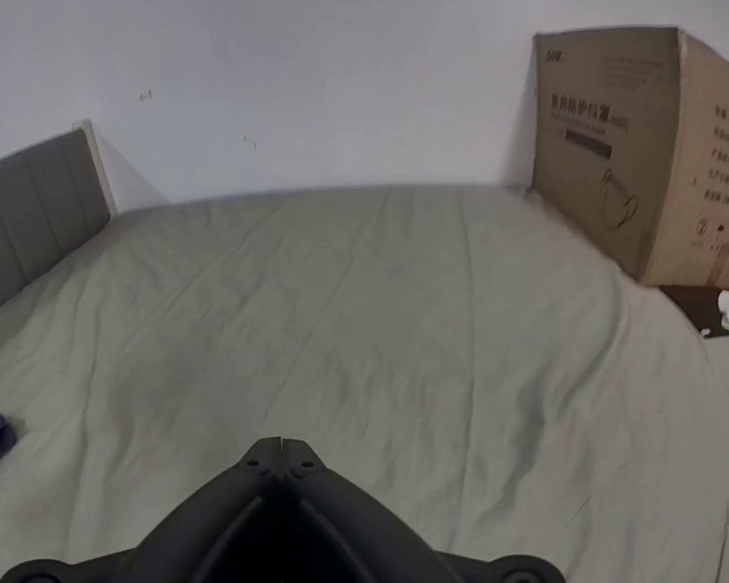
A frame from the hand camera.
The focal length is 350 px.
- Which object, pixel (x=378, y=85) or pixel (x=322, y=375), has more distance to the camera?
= pixel (x=378, y=85)
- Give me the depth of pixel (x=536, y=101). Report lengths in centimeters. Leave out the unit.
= 95.2
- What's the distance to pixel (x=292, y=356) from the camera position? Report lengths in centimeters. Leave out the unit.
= 44.1
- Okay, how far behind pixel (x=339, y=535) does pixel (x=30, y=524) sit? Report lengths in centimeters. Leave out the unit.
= 12.5
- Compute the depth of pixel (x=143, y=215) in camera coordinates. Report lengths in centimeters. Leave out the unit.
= 97.5
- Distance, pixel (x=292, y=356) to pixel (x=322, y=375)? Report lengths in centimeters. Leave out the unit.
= 5.4
